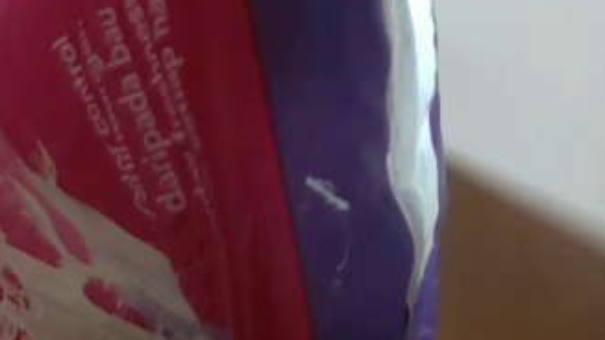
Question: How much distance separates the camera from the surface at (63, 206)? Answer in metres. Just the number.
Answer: 0.105

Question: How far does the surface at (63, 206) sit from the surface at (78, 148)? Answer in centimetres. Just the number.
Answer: 1.3

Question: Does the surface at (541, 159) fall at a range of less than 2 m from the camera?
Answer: Yes

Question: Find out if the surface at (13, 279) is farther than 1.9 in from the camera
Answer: Yes

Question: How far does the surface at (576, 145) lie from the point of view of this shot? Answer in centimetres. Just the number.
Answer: 78.1

